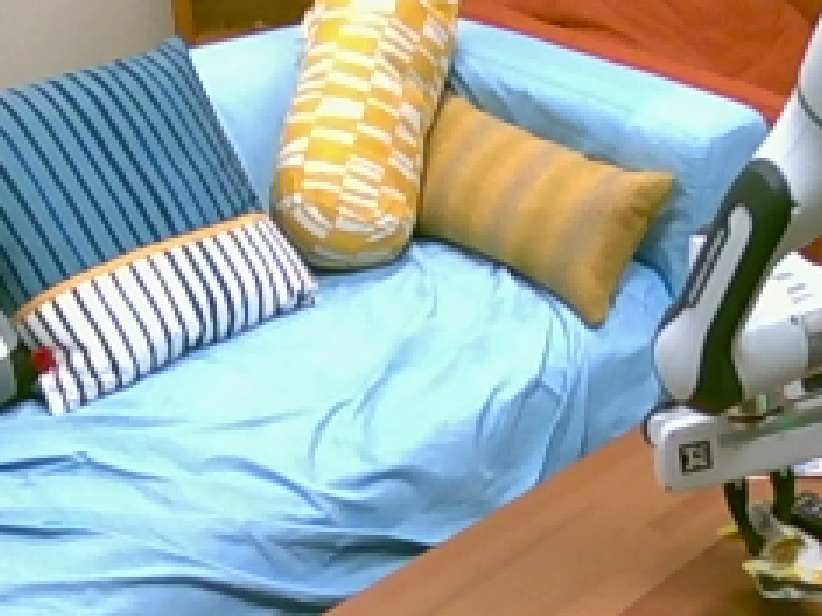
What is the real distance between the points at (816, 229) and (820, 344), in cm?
16.4
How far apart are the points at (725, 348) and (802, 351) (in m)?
0.087
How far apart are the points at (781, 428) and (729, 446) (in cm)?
5.3
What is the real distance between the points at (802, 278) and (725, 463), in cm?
22.2
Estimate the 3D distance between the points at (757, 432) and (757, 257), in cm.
31.1
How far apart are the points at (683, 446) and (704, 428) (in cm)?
2.6
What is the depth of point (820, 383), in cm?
129.7
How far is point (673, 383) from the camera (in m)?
1.171
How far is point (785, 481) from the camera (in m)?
1.363
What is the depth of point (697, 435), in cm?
131.8
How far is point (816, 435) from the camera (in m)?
1.337
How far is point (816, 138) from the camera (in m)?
0.990
